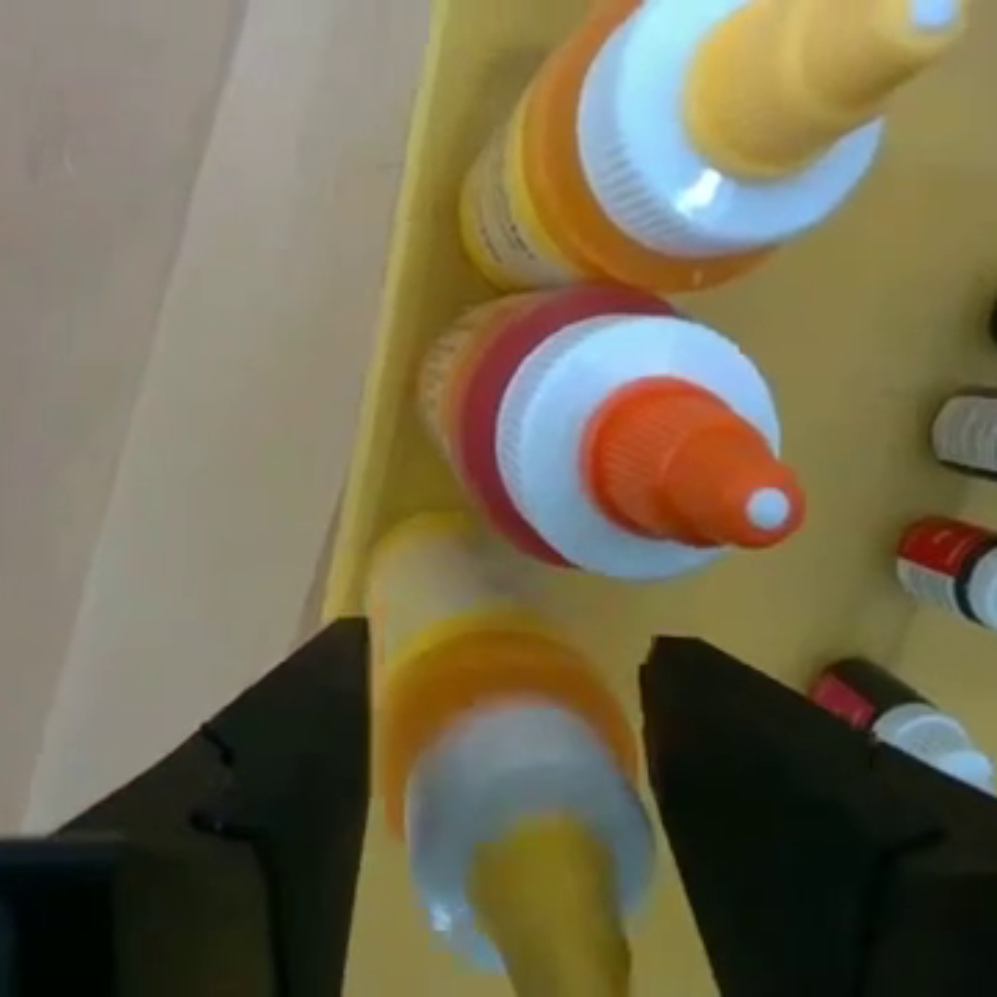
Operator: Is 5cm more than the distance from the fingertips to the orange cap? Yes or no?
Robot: yes
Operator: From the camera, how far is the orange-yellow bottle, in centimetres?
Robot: about 10.4cm
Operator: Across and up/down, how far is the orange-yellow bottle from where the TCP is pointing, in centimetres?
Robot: left: 0.6cm, down: 0.2cm
